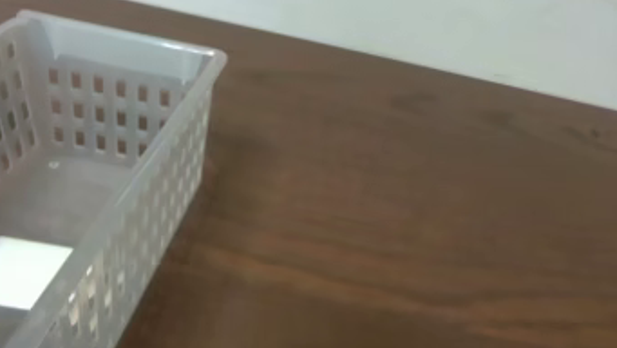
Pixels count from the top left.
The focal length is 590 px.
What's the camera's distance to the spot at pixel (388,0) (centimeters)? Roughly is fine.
Around 58 cm.
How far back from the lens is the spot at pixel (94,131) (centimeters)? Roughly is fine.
Around 39 cm.
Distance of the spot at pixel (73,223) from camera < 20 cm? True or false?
False.
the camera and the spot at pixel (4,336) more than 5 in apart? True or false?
True.
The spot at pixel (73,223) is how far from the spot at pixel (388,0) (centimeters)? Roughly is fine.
Around 37 cm.
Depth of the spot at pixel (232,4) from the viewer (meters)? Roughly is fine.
Around 0.61 m.
